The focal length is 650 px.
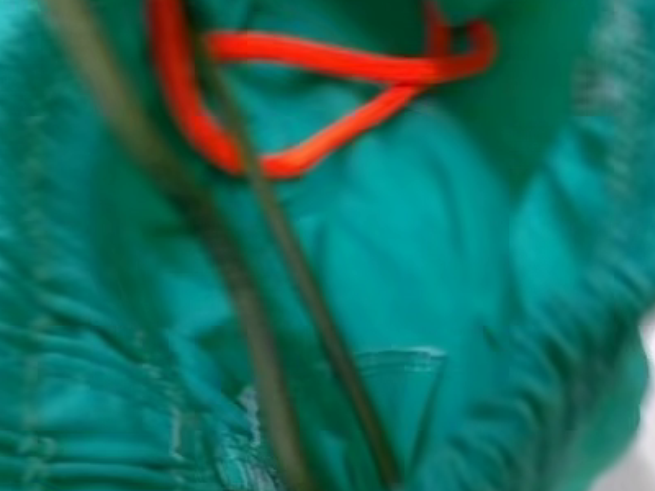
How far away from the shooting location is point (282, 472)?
4.01 inches

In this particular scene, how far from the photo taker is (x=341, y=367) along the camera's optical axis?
0.384ft

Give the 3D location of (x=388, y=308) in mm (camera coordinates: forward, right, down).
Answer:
(124, 12, 12)

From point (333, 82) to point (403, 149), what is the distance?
0.070 feet

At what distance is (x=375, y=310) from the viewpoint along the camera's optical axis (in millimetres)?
124

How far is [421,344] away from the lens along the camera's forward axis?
12.0 centimetres

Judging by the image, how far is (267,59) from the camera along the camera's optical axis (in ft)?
0.464

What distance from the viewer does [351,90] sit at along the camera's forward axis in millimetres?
143

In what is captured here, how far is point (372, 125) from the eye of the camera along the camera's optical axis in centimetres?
14.1

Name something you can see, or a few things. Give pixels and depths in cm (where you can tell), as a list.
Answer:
- thin dark wire hanger (194,208)
- orange drawstring (325,63): 14.2 cm

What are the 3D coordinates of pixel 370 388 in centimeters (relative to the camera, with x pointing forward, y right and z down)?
(11.6, 0.8, 2.6)

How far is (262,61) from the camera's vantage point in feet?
0.465
